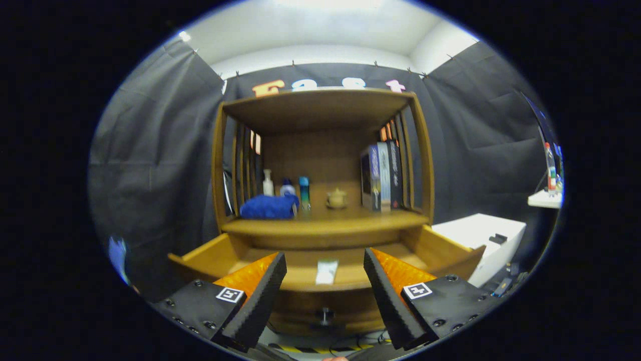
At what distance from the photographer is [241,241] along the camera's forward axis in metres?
0.420

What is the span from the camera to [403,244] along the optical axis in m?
0.447

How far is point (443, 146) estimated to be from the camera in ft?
3.488

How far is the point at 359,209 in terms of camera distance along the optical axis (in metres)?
0.585

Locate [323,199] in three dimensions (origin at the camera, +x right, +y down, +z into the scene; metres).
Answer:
(-0.001, 0.064, 0.734)

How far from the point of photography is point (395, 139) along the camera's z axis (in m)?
0.514

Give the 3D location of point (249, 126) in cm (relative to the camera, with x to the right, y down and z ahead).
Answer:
(-29.1, -27.4, 55.4)

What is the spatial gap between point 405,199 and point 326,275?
368 millimetres

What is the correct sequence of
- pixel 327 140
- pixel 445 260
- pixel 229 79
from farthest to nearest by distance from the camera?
pixel 229 79 > pixel 327 140 > pixel 445 260

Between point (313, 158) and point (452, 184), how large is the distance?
1144 millimetres

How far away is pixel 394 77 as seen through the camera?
1107 millimetres

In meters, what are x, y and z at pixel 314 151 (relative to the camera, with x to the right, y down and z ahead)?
(-0.042, -0.185, 0.727)

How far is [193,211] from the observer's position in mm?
769

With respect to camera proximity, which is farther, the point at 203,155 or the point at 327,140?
the point at 203,155

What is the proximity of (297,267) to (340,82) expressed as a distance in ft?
4.776

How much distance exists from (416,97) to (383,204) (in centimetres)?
41.0

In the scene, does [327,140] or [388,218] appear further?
[327,140]

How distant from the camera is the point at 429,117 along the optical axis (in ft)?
3.557

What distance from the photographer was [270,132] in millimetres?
667

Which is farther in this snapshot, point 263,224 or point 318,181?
point 318,181

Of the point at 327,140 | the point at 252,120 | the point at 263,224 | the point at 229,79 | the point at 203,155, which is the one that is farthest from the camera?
the point at 229,79

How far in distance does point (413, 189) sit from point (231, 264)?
1.901 feet

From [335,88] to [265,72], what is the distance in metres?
1.349
